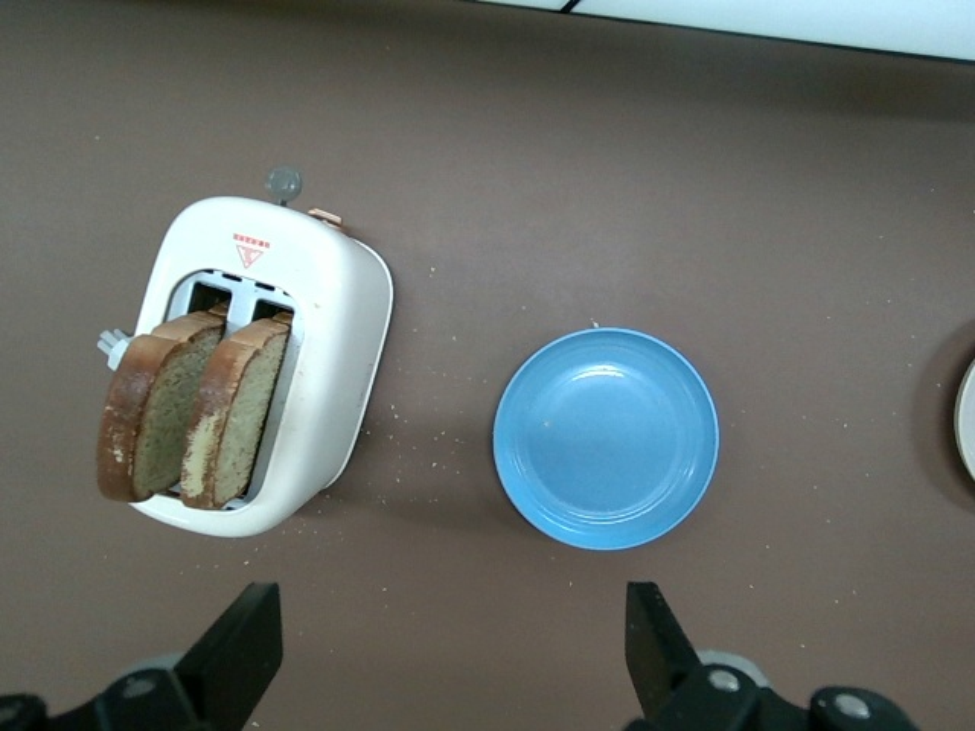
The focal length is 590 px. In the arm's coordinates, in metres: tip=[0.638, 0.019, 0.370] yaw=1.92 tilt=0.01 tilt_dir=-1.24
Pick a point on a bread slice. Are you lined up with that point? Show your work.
Bread slice: at (238, 379)
Where the gripper would land: (484, 404)
Gap right in the image ≈ -0.122 m
Gap up in the image ≈ 0.049 m
Image right, in the arm's axes = (cos(yaw), sin(yaw)) = (cos(1.92), sin(1.92)) = (-0.342, 0.940)
Image up, in the arm's axes = (-sin(yaw), cos(yaw)) = (-0.940, -0.342)
Move = gap right · image right + gap up · image up = -0.122 · (-0.342, 0.940) + 0.049 · (-0.940, -0.342) = (-0.004, -0.131) m
Goal = tip + move = (0.638, 0.019) + (-0.004, -0.131) = (0.634, -0.112) m
Length of the move = √((-0.004)² + (-0.131)²) = 0.131 m
Lined up (within 0.02 m)? 0.131 ≥ 0.02, so no
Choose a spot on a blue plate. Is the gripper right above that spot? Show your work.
Blue plate: at (607, 419)
Where the gripper would land: (484, 404)
Gap right in the image ≈ 0.110 m
Gap up in the image ≈ -0.016 m
Image right, in the arm's axes = (cos(yaw), sin(yaw)) = (cos(1.92), sin(1.92)) = (-0.342, 0.940)
Image up, in the arm's axes = (-sin(yaw), cos(yaw)) = (-0.940, -0.342)
Move = gap right · image right + gap up · image up = 0.110 · (-0.342, 0.940) + (-0.016) · (-0.940, -0.342) = (-0.023, 0.109) m
Goal = tip + move = (0.638, 0.019) + (-0.023, 0.109) = (0.615, 0.128) m
Length of the move = √((-0.023)² + 0.109²) = 0.111 m
Lined up (within 0.02 m)? 0.111 ≥ 0.02, so no
